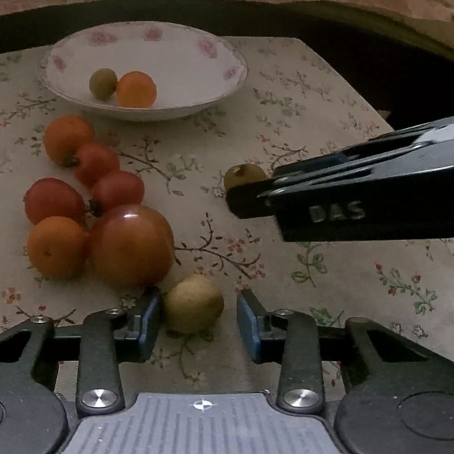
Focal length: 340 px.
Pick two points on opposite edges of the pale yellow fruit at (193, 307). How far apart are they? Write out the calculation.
Physical span ~ 2.8 cm
Opposite edges: (191, 275), (196, 334)
Apparent span = sqrt((196 - 191)**2 + (334 - 275)**2) = 59 px
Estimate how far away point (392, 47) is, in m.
0.483
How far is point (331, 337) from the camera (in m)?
0.095
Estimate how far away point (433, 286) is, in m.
0.196
